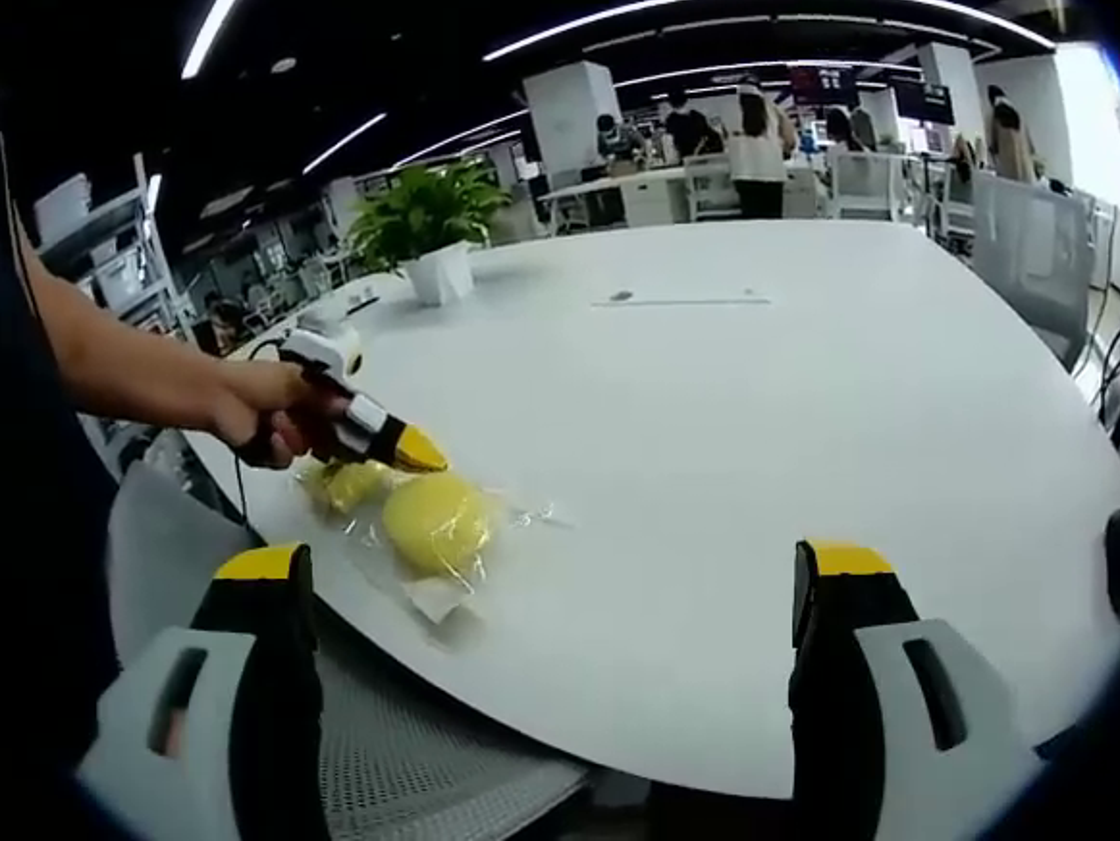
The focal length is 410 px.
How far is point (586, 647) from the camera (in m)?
0.196
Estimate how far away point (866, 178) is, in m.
1.702
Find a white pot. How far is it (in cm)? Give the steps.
Location: (442, 276)
Edges: (414, 286), (469, 267)
Size in pixels = √((469 − 414)² + (286 − 267)²) = 58 px
Real size ≈ 13.5 cm
Depth = focal length × real size ÷ size in pixels = 410 × 13.5 ÷ 58 = 95.4 cm
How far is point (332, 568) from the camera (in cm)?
28.5
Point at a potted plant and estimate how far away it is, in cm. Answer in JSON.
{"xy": [417, 228], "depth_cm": 73.0}
